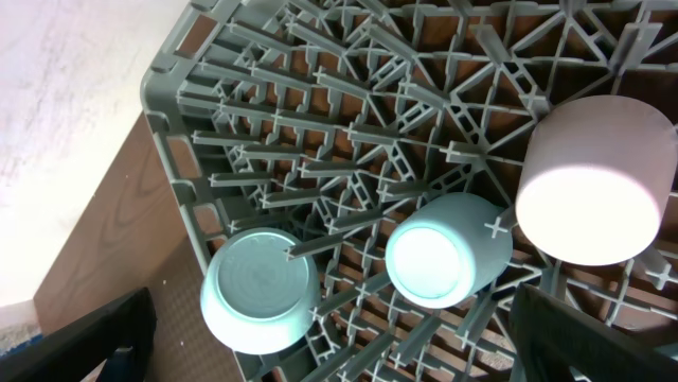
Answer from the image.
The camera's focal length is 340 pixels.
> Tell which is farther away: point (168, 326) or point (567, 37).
point (168, 326)
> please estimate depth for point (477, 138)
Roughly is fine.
Around 11 in.
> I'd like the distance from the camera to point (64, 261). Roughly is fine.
That's 34 in.
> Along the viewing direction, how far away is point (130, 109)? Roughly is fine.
The depth is 23 in.
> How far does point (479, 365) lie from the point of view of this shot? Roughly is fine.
It's roughly 12 in from the lens.
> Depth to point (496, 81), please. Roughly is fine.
10 in or so.
